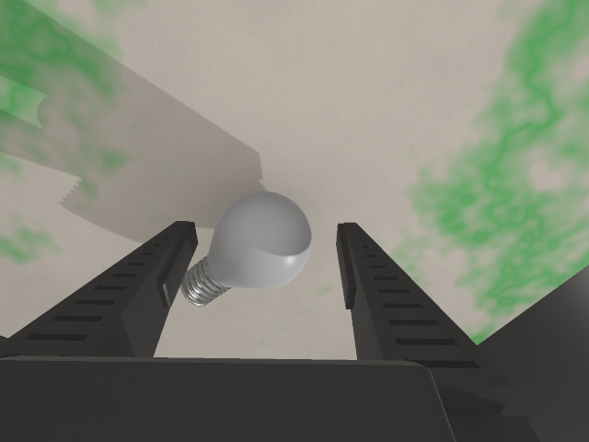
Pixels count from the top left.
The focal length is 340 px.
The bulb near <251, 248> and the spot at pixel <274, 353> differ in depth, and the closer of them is the bulb near <251, 248>.
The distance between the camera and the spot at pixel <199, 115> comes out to 10.6 cm.
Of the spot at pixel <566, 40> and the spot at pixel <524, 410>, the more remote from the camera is the spot at pixel <524, 410>.
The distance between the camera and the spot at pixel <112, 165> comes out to 11.3 cm.
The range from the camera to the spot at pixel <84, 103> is 10.4 cm.
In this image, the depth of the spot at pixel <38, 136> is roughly 10.8 cm.
